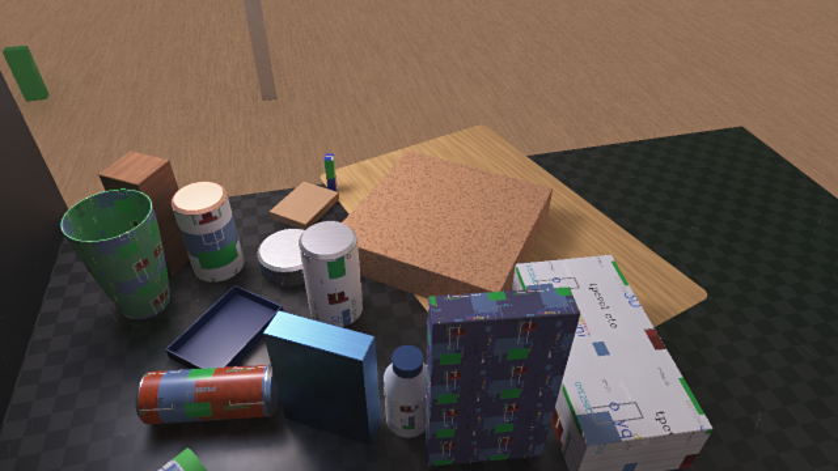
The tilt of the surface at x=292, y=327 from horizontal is 0°.
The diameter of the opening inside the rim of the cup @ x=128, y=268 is 9.2 cm.
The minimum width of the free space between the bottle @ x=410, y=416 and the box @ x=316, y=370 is 0.6 cm.
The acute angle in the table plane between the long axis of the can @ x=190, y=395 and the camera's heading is 85°.
